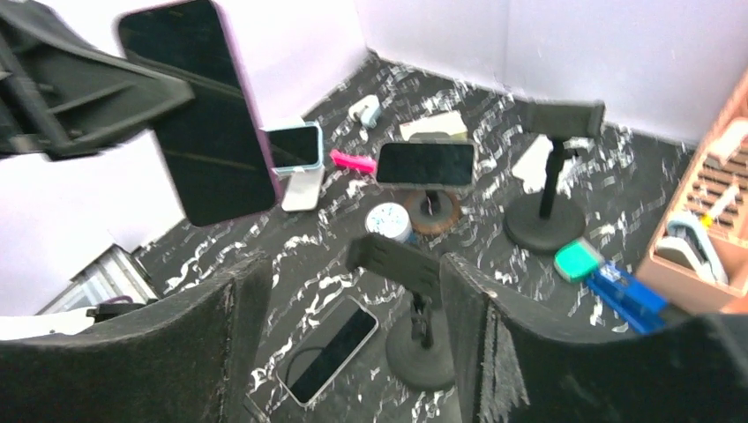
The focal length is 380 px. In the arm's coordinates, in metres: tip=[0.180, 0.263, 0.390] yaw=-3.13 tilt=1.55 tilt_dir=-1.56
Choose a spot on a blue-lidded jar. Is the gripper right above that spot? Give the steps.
Blue-lidded jar: pixel (388, 219)
Spot straight below the gripper: below the image
Error right in the image ~ -0.042 m
Error up in the image ~ 0.262 m
Image right, in the arm's axes = (cos(yaw), sin(yaw)) = (cos(-3.13), sin(-3.13)) = (-1.000, -0.012)
Image up, in the arm's axes = (-sin(yaw), cos(yaw)) = (0.012, -1.000)
Move = error right * image right + error up * image up = -0.042 * (-1.000, -0.012) + 0.262 * (0.012, -1.000) = (0.045, -0.261) m
Target = tip + move = (0.180, 0.263) + (0.045, -0.261) = (0.225, 0.002) m
Distance to move = sqrt(0.045**2 + (-0.261)**2) = 0.265 m
Lined up (within 0.02 m)? 0.265 >= 0.02, so no
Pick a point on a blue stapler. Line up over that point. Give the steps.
Blue stapler: pixel (639, 304)
Spot straight below the gripper: below the image
Error right in the image ~ 0.239 m
Error up in the image ~ 0.109 m
Image right, in the arm's axes = (cos(yaw), sin(yaw)) = (cos(-3.13), sin(-3.13)) = (-1.000, -0.012)
Image up, in the arm's axes = (-sin(yaw), cos(yaw)) = (0.012, -1.000)
Move = error right * image right + error up * image up = 0.239 * (-1.000, -0.012) + 0.109 * (0.012, -1.000) = (-0.238, -0.112) m
Target = tip + move = (0.180, 0.263) + (-0.238, -0.112) = (-0.058, 0.151) m
Distance to move = sqrt((-0.238)**2 + (-0.112)**2) = 0.263 m
Lined up already (within 0.02 m)? 0.263 >= 0.02, so no
